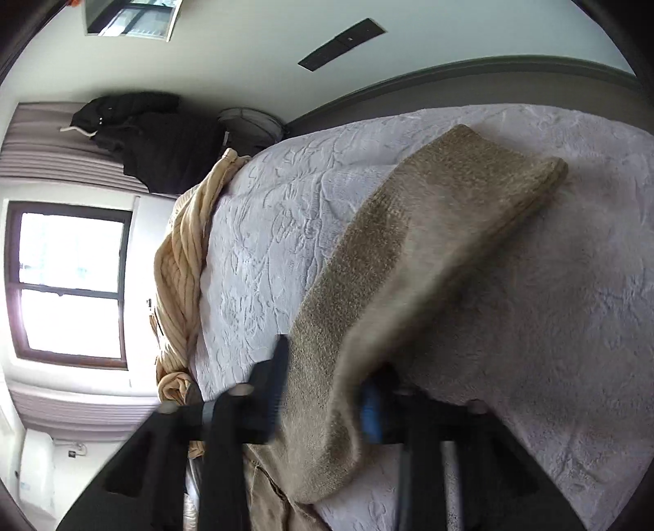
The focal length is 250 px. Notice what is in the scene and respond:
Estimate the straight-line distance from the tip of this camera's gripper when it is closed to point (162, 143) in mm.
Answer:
1641

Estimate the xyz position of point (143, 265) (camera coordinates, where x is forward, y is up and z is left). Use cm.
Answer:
(158.1, 9.9, 136.0)

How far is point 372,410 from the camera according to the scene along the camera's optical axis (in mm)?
78

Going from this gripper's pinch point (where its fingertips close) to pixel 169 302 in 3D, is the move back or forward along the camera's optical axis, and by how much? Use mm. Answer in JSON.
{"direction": "forward", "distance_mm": 400}

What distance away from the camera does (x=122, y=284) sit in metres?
1.59

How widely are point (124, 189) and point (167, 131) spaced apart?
0.47m

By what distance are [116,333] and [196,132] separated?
6.127 ft

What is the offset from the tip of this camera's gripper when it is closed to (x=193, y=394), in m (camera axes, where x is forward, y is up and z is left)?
(0.463, -0.291, 0.362)

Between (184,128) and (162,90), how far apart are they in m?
0.39

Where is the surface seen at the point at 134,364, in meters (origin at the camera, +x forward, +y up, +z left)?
(1.835, -0.830, 1.795)

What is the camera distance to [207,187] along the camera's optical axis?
0.43m

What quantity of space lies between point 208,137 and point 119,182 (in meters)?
0.67

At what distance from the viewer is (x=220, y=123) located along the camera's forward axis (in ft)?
4.60

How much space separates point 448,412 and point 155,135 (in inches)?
68.03

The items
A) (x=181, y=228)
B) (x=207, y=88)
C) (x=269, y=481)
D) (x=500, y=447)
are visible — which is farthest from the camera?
(x=207, y=88)

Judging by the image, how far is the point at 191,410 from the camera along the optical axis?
73 mm

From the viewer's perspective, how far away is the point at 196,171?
137.1cm

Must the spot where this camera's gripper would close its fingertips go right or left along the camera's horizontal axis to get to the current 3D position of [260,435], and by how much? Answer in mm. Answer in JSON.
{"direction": "left", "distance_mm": 21}

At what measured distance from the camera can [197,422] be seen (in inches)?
2.67

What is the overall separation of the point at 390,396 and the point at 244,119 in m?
1.86

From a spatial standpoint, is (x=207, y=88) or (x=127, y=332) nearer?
(x=207, y=88)

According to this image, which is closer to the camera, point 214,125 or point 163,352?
point 163,352

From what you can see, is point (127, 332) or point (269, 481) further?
point (127, 332)

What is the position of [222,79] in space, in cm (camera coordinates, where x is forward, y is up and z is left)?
(107.6, 119.5, 59.4)

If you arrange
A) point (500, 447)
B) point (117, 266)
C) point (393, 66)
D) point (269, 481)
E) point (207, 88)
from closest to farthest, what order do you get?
point (500, 447), point (269, 481), point (393, 66), point (207, 88), point (117, 266)

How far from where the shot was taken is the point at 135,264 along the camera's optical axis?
154.5 cm

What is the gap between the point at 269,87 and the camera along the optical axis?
1.17 metres
